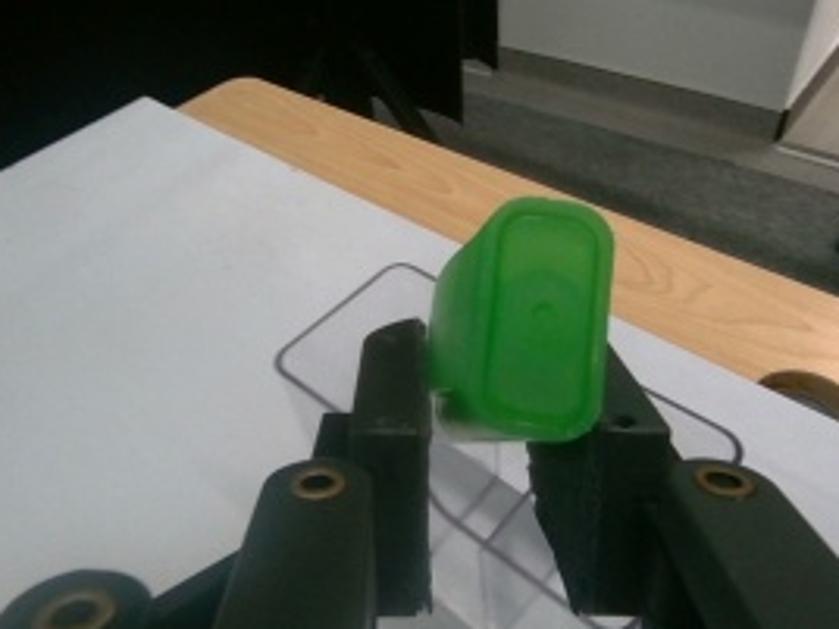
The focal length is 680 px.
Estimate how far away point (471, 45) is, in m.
1.884
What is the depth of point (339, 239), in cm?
41.6
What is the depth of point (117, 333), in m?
0.381
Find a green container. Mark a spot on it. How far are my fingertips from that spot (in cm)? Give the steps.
Where the fingertips would meet: at (472, 377), depth ≈ 11.2 cm
Green container: at (524, 320), depth ≈ 7.7 cm
Forward = object depth − fingertip depth = 7.7 − 11.2 = -3.5 cm
Right of the fingertips ≈ 0.3 cm
Down from the fingertips ≈ -0.8 cm
Straight-line distance = √(forward² + right² + down²) = √((-3.5)² + 0.3² + (-0.8)²) = 3.6 cm
